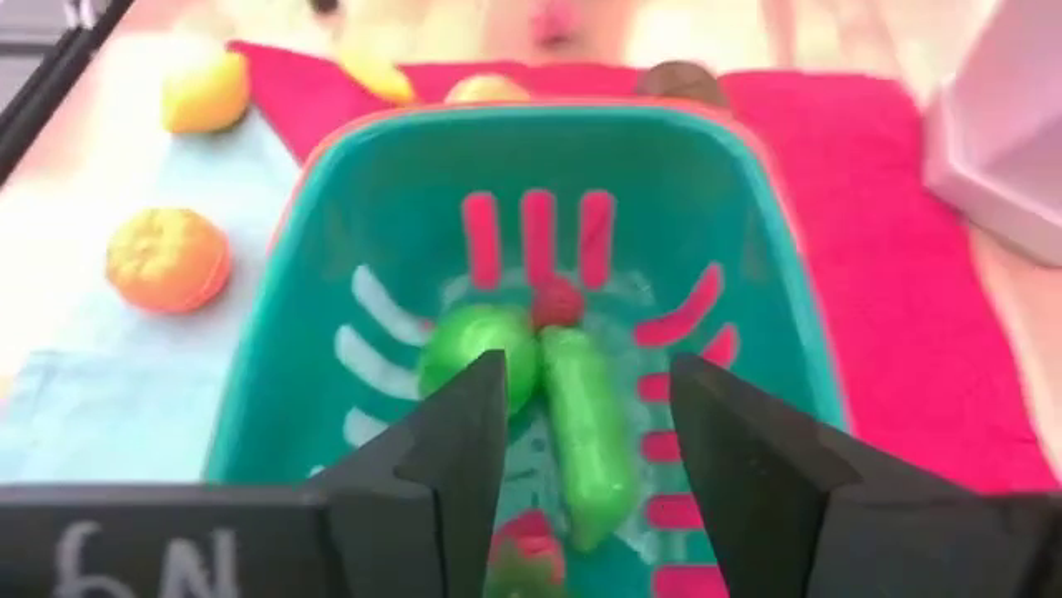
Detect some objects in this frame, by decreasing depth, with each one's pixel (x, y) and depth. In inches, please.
yellow lemon: [379, 77]; 13.4 in
yellow lemon: [213, 95]; 12.5 in
yellow lemon: [488, 87]; 11.8 in
brown round object: [676, 78]; 11.1 in
small red ball: [558, 301]; 10.1 in
light blue cloth: [120, 392]; 10.1 in
pink plastic container: [994, 127]; 9.9 in
orange fruit: [161, 259]; 9.9 in
red cloth: [928, 371]; 9.5 in
teal plastic basket: [671, 223]; 9.0 in
green cucumber: [588, 421]; 8.3 in
green round vegetable: [463, 334]; 8.3 in

